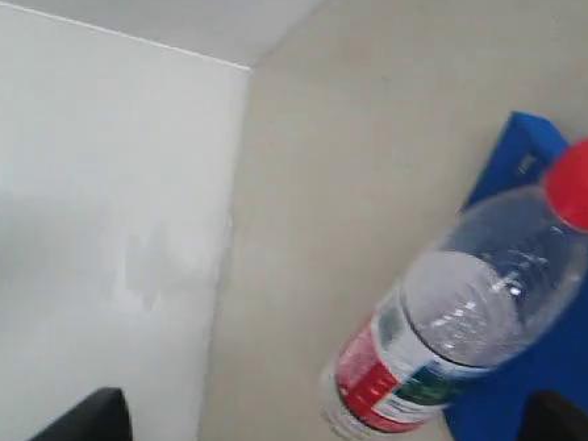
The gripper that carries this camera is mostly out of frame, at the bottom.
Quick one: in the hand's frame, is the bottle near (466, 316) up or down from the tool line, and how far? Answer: 4.6 cm down
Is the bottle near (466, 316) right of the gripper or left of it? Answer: right
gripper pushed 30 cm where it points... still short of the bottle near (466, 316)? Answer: nope
